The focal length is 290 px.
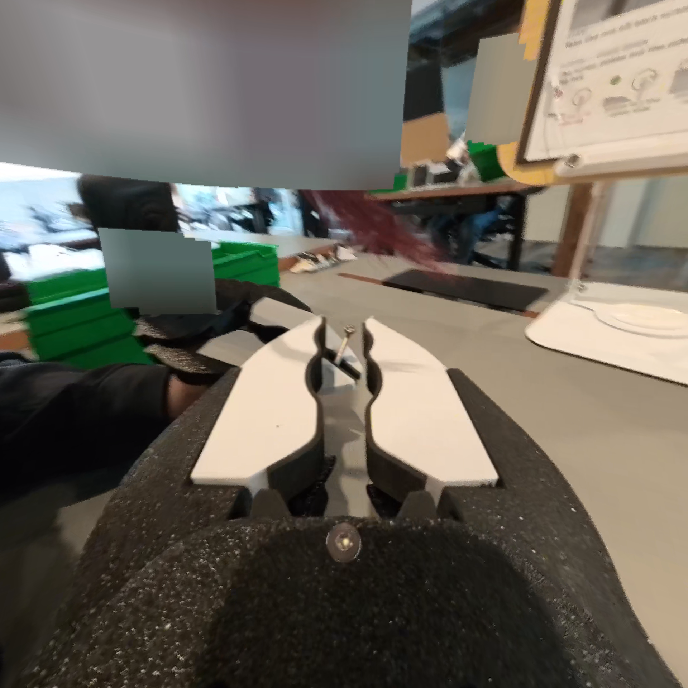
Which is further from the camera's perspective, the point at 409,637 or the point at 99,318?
the point at 99,318

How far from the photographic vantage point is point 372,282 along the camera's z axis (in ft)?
1.84

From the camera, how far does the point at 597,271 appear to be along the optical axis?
236.3 centimetres

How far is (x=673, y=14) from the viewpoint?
0.23m

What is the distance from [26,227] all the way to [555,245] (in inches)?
225.60

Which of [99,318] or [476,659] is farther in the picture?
[99,318]

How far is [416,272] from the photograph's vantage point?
0.57 meters

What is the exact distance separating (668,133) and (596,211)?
79 millimetres

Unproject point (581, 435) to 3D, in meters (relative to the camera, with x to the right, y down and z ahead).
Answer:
(0.167, 0.064, 0.203)

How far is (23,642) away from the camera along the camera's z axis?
0.14 metres

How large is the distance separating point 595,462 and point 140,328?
30.2cm

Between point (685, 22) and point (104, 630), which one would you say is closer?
point (104, 630)

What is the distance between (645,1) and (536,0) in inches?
3.63

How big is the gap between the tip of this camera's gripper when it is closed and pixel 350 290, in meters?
0.40

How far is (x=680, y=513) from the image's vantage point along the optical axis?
154 mm

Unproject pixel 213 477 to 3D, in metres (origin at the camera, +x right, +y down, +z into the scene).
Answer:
(-0.028, 0.029, 0.062)

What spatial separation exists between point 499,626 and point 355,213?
8.1 cm

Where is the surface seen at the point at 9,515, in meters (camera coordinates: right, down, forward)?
(-0.230, 0.118, 0.198)

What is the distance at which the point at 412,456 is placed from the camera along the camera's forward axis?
0.07m

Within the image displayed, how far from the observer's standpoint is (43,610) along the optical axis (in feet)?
0.48

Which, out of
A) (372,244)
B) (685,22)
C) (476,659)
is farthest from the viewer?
(685,22)

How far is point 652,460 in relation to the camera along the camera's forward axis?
0.18m

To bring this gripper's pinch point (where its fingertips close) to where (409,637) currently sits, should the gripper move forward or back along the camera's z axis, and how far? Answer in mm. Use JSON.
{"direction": "back", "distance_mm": 104}

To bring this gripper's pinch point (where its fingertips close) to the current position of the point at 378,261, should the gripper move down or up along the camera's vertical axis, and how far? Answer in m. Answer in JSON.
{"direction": "up", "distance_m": 0.190}

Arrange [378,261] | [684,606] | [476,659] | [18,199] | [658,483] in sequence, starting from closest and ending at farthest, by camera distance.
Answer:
[476,659] < [684,606] < [658,483] < [378,261] < [18,199]

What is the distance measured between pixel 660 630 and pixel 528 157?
37.3 cm

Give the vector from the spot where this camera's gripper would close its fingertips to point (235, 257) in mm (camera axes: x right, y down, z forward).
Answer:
(-142, -103, 235)
